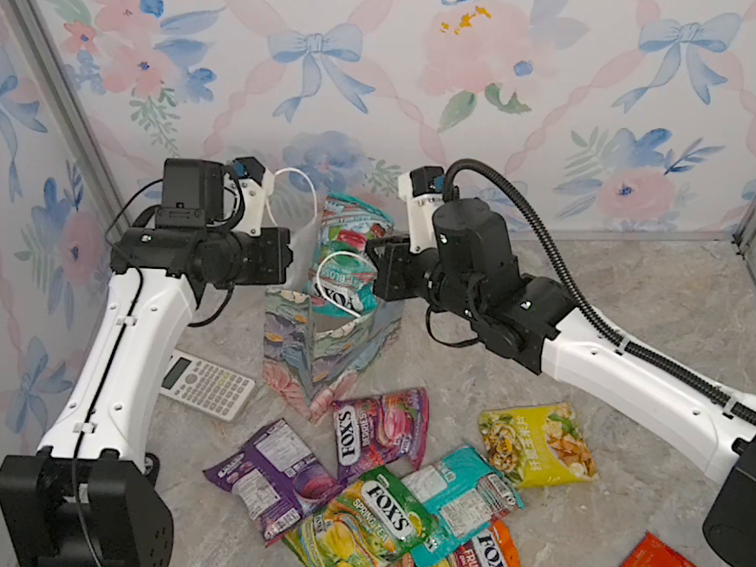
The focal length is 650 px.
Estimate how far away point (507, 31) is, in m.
0.959
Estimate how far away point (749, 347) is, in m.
1.079
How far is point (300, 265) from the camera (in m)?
0.880
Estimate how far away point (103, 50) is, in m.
0.980
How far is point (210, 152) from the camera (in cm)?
112.2
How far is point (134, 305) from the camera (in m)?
0.535
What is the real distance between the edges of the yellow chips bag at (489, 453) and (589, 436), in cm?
15.1
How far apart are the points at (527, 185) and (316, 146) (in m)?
0.389
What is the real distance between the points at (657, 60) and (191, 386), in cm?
87.9
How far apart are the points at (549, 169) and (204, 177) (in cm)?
70.2
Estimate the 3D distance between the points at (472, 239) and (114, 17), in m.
0.691
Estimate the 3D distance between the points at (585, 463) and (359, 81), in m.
0.677
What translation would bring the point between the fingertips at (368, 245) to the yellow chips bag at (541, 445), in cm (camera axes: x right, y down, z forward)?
24.5, 27.7, 14.5
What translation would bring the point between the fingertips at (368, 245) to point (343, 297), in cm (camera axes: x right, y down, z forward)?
-3.2, 6.4, 2.4
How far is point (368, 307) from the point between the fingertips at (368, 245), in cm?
7.7
